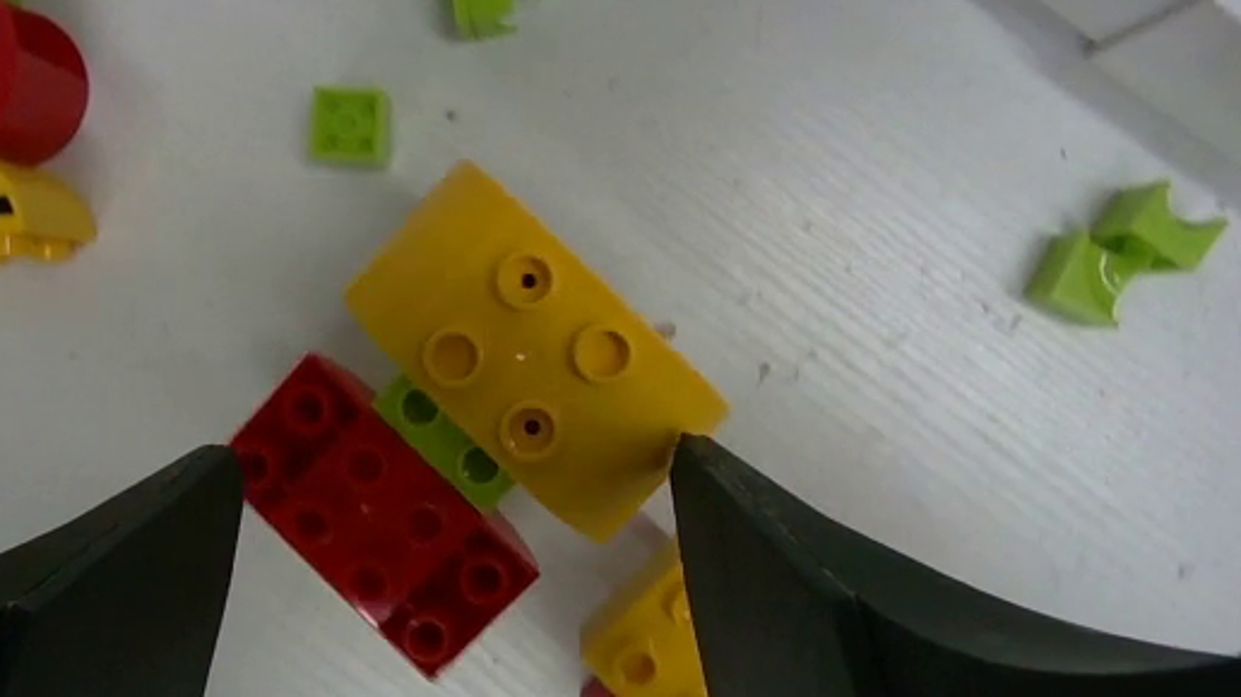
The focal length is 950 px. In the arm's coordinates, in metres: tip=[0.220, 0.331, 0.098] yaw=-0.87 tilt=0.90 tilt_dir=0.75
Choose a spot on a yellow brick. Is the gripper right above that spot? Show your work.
Yellow brick: at (487, 308)
Going straight down, the gripper lands at: (474, 441)
Gap right in the image: about 0.006 m
Gap up in the image: about 0.024 m
Image right, in the arm's axes = (cos(yaw), sin(yaw)) = (cos(-0.87), sin(-0.87)) = (0.645, -0.764)
Image up, in the arm's axes = (-sin(yaw), cos(yaw)) = (0.764, 0.645)
Move = gap right * image right + gap up * image up = 0.006 * (0.645, -0.764) + 0.024 * (0.764, 0.645) = (0.022, 0.011) m
New position = tip + move = (0.220, 0.331) + (0.022, 0.011) = (0.242, 0.342) m
Length of the move = sqrt(0.022^2 + 0.011^2) = 0.025 m
Lined up (within 0.02 m)? 0.025 >= 0.02, so no
